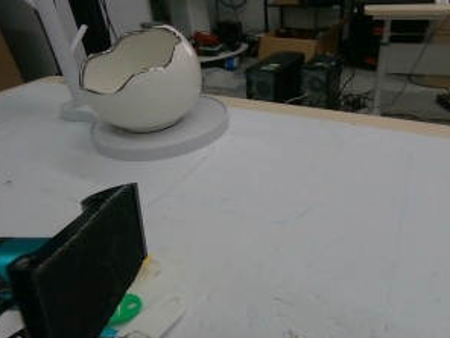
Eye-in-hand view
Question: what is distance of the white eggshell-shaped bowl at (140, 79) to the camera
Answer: It's 321 millimeters away.

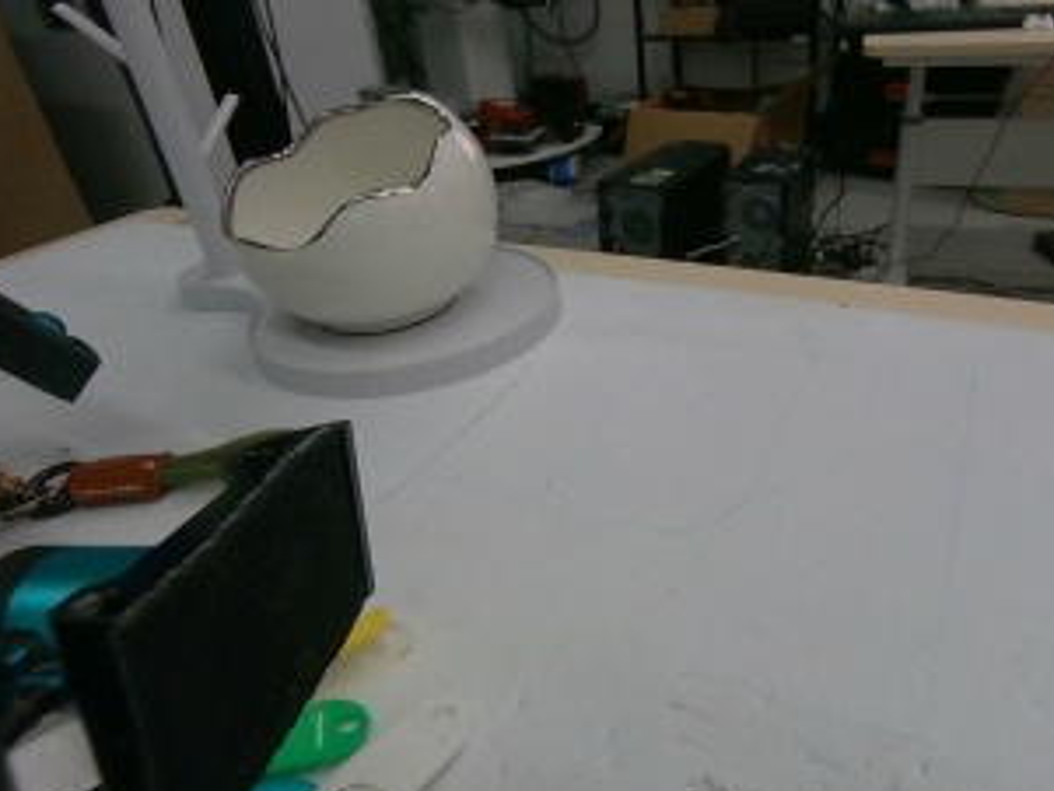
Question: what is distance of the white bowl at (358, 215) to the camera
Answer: It's 329 millimeters away.

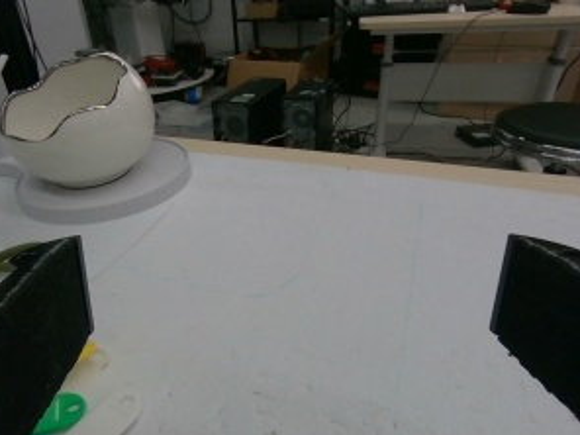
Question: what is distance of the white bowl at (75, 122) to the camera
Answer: It's 328 millimeters away.

